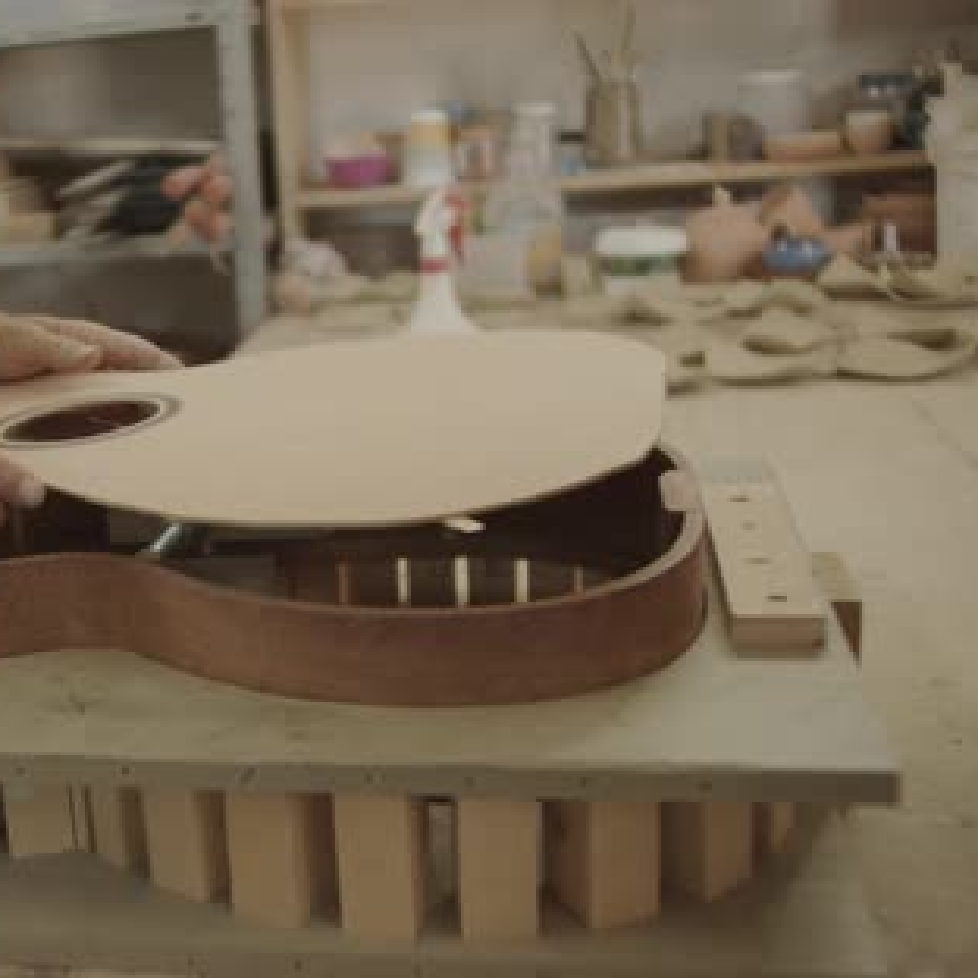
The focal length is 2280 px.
1. Can you tell whether the wooden block @ (763,568) is broader than 0.1 metres? True or false?
False.
2. Which has the lower depth value, the guitar top @ (336,431) or the plywood board @ (268,738)?
plywood board
3. How far off is the wooden block @ (763,568) from whoever took this picture? [metres] No need to be exact. Number only.
1.3
